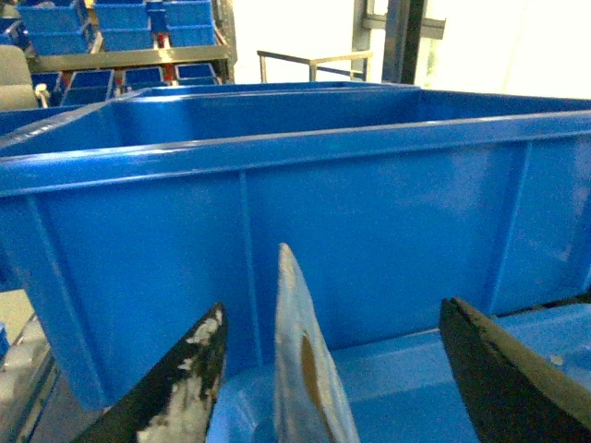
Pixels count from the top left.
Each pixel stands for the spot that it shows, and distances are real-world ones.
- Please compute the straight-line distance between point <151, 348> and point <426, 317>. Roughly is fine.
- Roughly 8in
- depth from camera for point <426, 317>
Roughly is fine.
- Roughly 11in
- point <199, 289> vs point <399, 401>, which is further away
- Point <399, 401>
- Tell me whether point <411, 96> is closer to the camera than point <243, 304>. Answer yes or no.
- No
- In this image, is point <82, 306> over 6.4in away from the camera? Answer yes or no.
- Yes
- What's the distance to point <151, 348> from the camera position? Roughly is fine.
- Roughly 9in
